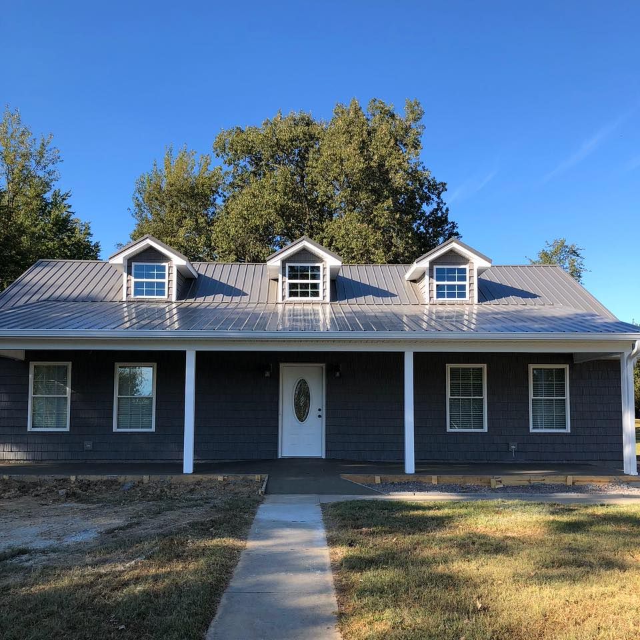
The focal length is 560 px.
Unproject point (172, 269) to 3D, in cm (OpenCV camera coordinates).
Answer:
(-351, -120, 1327)

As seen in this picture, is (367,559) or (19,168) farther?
(19,168)

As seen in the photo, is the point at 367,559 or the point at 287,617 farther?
the point at 367,559

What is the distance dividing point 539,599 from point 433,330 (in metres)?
6.39

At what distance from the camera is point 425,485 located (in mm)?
9766

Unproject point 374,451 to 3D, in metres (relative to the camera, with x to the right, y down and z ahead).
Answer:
(1.19, 2.90, 12.28)

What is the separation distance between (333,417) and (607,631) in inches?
343

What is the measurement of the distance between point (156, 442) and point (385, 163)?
1625 centimetres

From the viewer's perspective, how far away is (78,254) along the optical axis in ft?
88.2

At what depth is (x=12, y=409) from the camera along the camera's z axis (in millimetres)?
12055

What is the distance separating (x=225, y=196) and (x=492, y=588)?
89.0ft

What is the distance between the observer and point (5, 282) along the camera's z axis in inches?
841

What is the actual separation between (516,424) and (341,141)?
15.8 m

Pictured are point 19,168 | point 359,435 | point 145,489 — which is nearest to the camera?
point 145,489

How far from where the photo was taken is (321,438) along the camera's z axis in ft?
40.7

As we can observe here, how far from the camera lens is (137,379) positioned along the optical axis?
40.4ft

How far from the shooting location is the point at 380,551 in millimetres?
5641

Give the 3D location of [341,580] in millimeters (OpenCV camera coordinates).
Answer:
(182, 2260, 4848)

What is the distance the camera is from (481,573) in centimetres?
492

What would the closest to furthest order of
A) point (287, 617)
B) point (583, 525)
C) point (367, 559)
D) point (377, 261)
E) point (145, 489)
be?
point (287, 617)
point (367, 559)
point (583, 525)
point (145, 489)
point (377, 261)

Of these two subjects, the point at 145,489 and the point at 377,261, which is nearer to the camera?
the point at 145,489

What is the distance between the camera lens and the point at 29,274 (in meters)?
14.1

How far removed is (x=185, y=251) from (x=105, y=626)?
982 inches
